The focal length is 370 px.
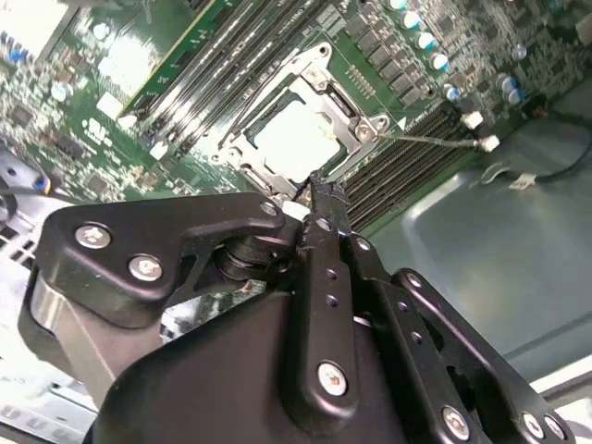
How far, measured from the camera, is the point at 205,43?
0.20 m

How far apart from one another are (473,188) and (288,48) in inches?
5.65

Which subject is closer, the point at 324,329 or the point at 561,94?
the point at 324,329

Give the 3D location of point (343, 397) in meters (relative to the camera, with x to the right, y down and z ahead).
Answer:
(0.008, 0.029, 0.060)

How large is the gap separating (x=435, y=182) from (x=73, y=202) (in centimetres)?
24.8

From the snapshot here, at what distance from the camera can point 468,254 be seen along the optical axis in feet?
0.67

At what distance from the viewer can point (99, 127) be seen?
0.754ft

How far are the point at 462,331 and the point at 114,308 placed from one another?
88mm

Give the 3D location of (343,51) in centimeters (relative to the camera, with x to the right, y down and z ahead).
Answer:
(2.8, -9.6, 20.7)

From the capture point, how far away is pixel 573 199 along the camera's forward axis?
17.7 cm

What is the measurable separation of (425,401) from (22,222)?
0.32m

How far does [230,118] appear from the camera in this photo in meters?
0.23

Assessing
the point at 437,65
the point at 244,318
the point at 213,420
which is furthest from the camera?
the point at 437,65

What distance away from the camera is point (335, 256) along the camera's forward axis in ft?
0.36

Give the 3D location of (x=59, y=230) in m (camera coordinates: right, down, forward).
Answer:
(-0.043, 0.002, 0.066)

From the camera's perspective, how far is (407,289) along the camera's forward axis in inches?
4.36

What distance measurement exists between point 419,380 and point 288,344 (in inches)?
1.03

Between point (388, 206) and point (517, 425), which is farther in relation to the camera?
point (388, 206)

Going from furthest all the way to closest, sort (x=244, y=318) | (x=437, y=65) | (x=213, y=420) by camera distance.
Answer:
(x=437, y=65) > (x=244, y=318) > (x=213, y=420)

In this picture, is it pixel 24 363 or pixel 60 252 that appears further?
pixel 24 363

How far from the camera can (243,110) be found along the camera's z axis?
222 millimetres

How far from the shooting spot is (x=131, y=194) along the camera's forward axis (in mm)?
256
